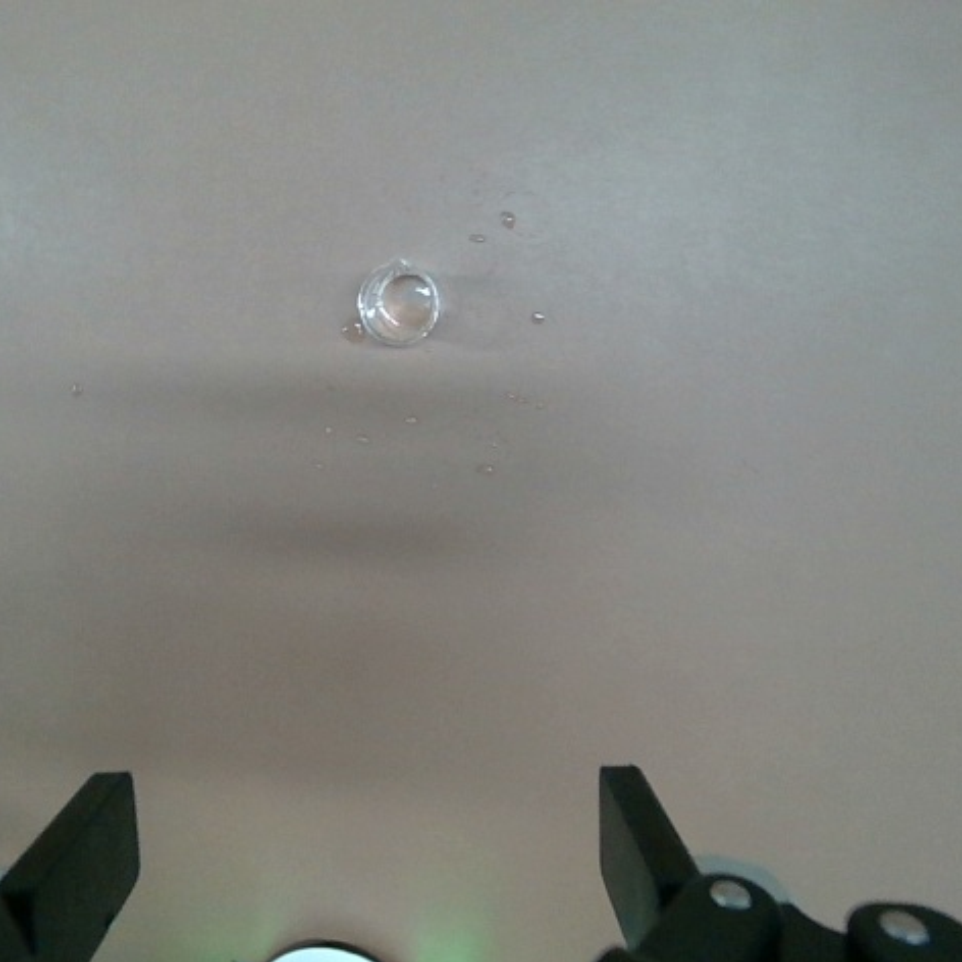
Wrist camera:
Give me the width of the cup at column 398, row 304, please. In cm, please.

To grasp the cup at column 398, row 304, the gripper must open about 5.8 cm.

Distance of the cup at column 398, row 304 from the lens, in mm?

Seen from the camera, the cup at column 398, row 304 lies at a depth of 548 mm.

